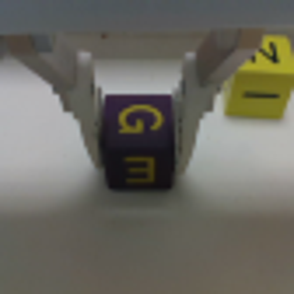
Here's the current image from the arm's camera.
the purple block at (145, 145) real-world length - 5 centimetres
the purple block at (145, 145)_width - 3 centimetres
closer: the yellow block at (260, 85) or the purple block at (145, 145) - the purple block
